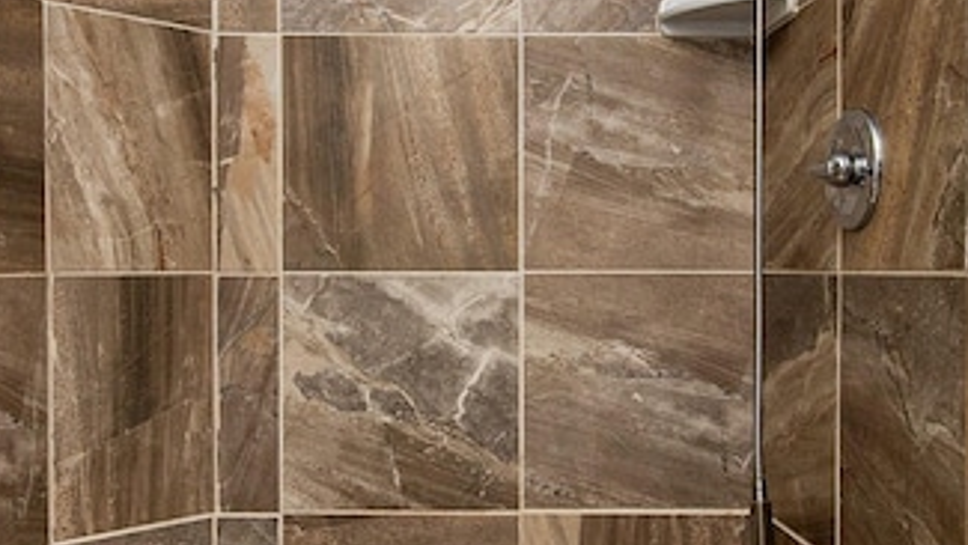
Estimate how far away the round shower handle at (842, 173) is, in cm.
111.8
